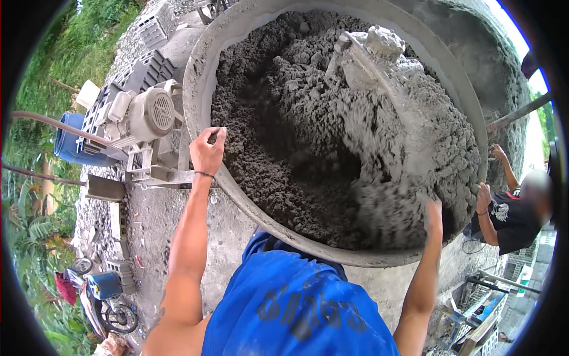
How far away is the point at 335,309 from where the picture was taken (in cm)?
22.2

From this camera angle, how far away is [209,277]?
1450 millimetres

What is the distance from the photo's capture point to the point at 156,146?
2.750ft

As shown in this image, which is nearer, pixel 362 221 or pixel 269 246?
pixel 269 246

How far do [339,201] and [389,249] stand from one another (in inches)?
10.11

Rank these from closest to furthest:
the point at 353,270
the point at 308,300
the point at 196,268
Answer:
the point at 308,300
the point at 196,268
the point at 353,270

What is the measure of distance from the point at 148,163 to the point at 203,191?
69.4cm

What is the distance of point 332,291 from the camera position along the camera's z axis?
0.915 ft

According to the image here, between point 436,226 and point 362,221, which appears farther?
point 362,221

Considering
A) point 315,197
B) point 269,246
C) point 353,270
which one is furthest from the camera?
point 353,270

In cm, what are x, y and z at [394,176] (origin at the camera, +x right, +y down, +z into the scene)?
(42.5, -3.1, 59.5)

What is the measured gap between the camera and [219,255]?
1451mm

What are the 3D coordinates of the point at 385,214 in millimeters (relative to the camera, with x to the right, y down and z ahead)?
(346, 99, 540)

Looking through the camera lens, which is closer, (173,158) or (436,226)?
(436,226)

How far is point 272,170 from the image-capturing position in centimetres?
66.4

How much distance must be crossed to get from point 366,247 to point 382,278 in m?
1.296

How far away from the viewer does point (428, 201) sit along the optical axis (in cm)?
39.0

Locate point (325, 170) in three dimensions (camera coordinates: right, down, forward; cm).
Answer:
(17.0, -5.3, 70.0)

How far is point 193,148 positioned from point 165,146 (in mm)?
975

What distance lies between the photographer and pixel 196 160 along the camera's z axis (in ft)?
1.219

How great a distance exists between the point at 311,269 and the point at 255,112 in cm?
64.9

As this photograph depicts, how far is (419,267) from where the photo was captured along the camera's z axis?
33.4 cm

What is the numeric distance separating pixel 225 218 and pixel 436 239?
1458 millimetres
